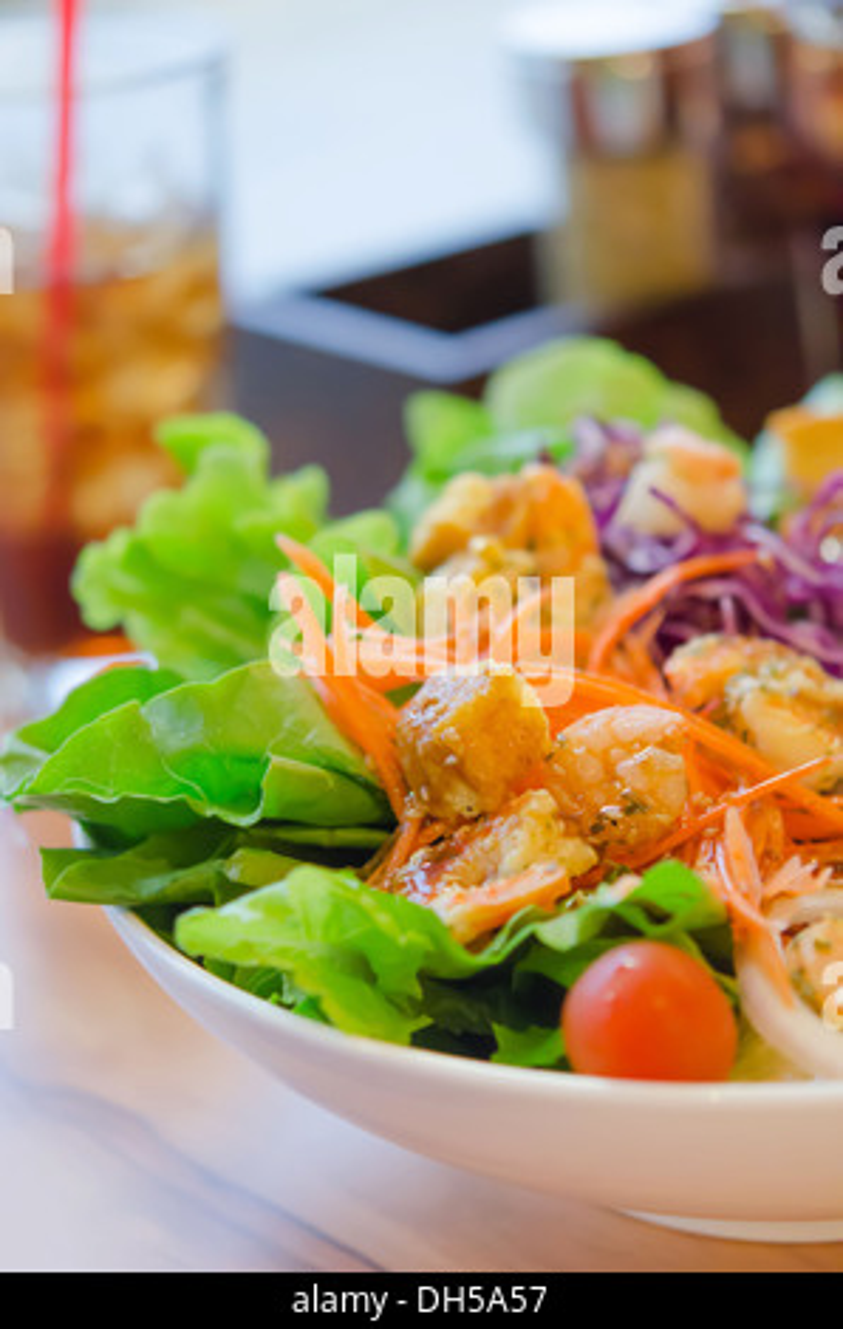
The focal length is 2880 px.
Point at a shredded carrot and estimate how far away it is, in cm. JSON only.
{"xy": [352, 702], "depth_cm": 51.4}
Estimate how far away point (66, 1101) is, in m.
0.522
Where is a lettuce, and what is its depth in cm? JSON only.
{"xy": [431, 971], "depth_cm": 47.0}
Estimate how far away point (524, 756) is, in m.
0.493
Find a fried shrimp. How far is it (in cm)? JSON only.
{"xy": [496, 866], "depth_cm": 47.9}
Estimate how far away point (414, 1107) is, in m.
0.448
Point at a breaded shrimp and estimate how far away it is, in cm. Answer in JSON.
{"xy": [516, 533], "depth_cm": 57.7}
